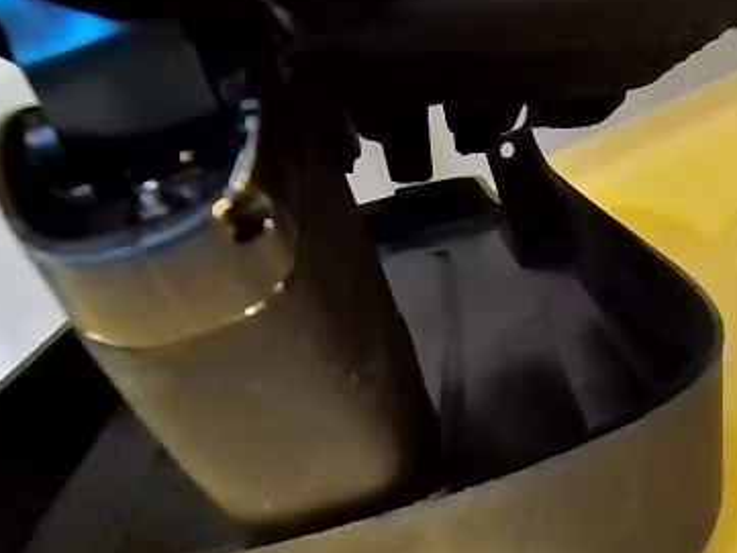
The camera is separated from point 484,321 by 0.178 meters.
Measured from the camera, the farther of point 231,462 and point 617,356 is point 617,356.
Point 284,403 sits 0.061 meters from the camera.
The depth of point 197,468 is 0.065 meters.
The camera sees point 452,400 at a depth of 0.141 meters.
